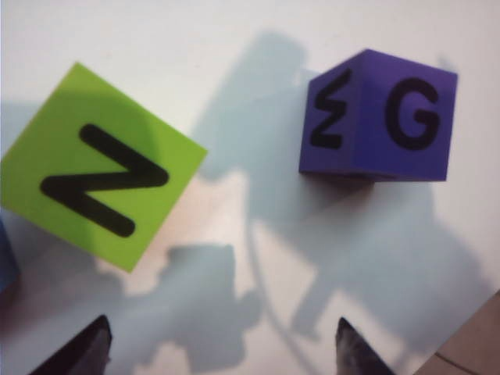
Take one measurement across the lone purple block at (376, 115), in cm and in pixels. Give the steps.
Actual size ≈ 7.0 cm
Edges: (305, 107), (452, 124)
Size in pixels = √((452 - 305)² + (124 - 107)²) = 148 px
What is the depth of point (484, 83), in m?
0.234
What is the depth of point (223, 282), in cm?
18.1
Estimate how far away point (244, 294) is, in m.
0.184
